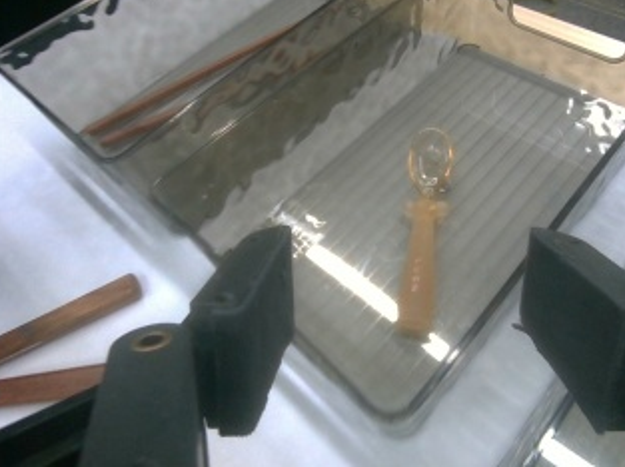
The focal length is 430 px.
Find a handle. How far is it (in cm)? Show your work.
Position in the image: (414, 322)
Endpoints: (413, 335), (426, 198)
Size in the image = √((426 − 413)² + (335 − 198)²) = 138 px
Actual size ≈ 7.9 cm
Distance = focal length × actual size ÷ size in the image = 430 × 7.9 ÷ 138 = 24.6 cm
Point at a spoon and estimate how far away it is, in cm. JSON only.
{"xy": [432, 150], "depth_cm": 28.1}
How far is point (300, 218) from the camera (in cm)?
27.3
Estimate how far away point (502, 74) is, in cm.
32.1
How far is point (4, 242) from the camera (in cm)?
29.0
